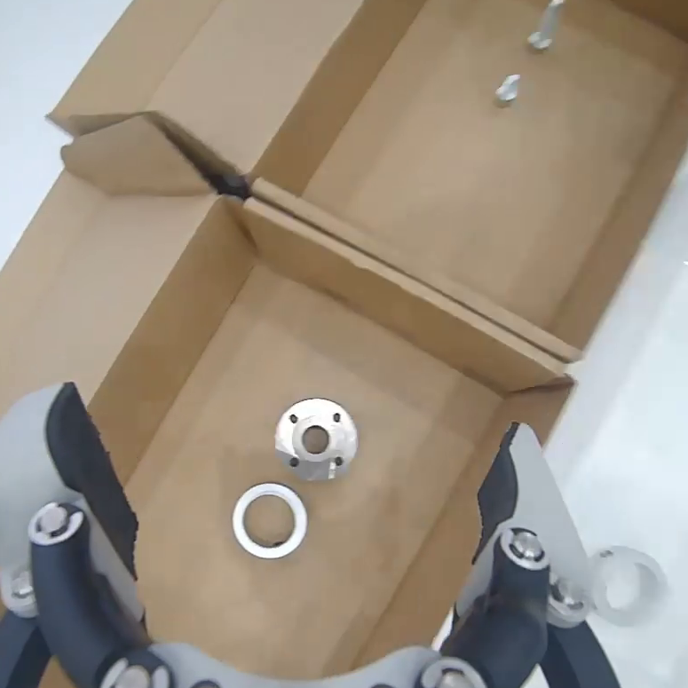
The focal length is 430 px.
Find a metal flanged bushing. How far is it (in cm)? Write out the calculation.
Location: (317, 435)
Opposite edges: (275, 439), (357, 439)
Size in pixels = 357 - 275 = 82 px
Physical size ~ 5.5 cm
Depth = focal length * physical size / size in pixels = 430 * 5.5 / 82 = 28.8 cm
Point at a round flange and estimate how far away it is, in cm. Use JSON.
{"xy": [261, 490], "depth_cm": 28.4}
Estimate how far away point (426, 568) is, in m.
0.265
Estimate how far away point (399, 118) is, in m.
0.312
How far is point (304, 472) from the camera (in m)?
0.287
